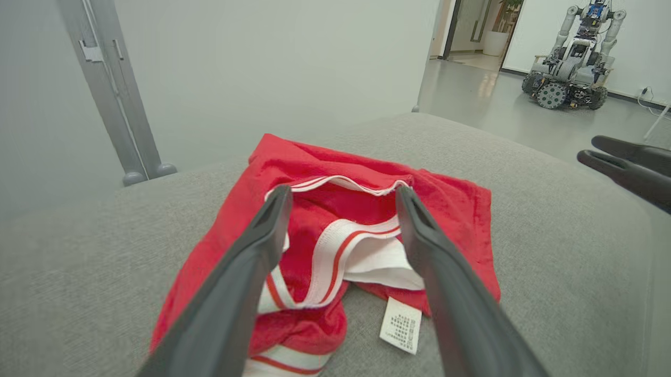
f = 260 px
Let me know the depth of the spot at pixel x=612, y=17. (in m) 1.832 m
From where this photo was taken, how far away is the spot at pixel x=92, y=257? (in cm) 21.6 cm
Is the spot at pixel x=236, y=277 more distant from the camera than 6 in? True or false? False
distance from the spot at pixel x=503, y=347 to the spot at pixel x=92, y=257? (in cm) 29.4 cm
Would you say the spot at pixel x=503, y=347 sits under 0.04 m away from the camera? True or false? False
